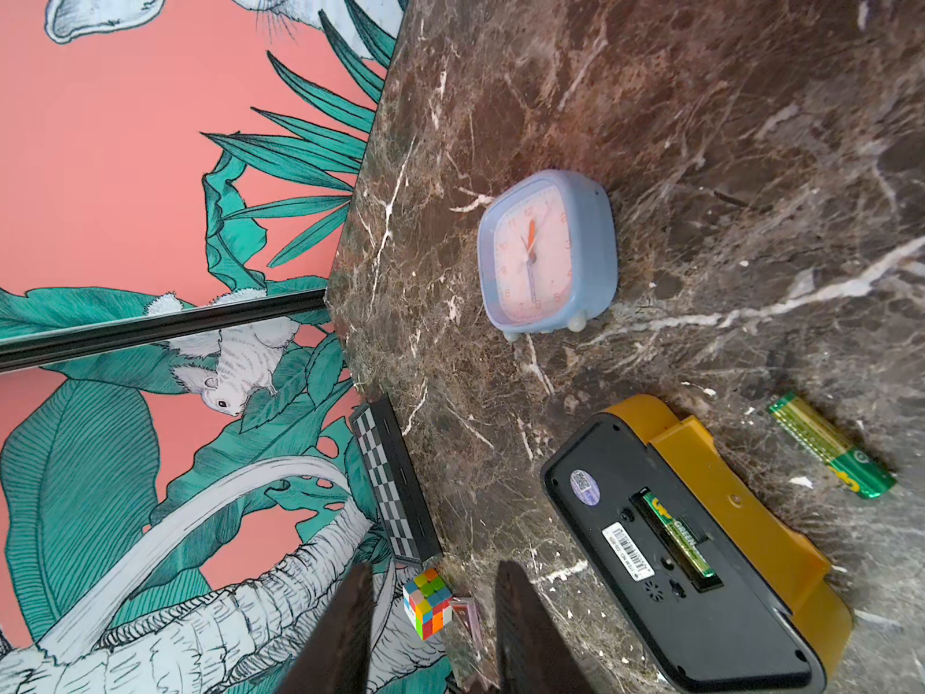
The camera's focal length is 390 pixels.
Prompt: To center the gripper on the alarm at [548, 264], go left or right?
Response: Right

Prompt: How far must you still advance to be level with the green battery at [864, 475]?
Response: 65 mm

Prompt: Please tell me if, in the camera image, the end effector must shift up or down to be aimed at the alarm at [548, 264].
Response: Up

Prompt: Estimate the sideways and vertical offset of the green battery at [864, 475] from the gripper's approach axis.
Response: Right: 183 mm and down: 27 mm

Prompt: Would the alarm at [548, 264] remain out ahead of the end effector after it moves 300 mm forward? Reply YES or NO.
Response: NO

